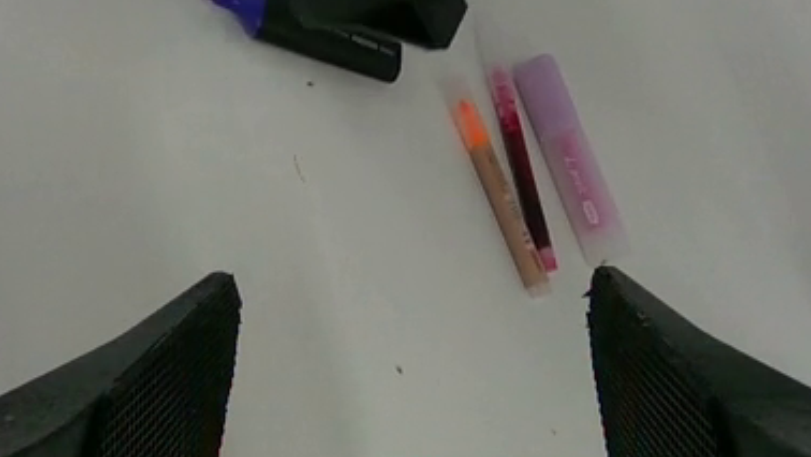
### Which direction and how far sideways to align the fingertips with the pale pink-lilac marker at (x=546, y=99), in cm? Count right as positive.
7.1

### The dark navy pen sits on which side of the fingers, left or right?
left

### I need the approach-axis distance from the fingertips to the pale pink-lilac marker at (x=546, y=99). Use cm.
24.1

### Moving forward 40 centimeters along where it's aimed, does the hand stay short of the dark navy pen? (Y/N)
N

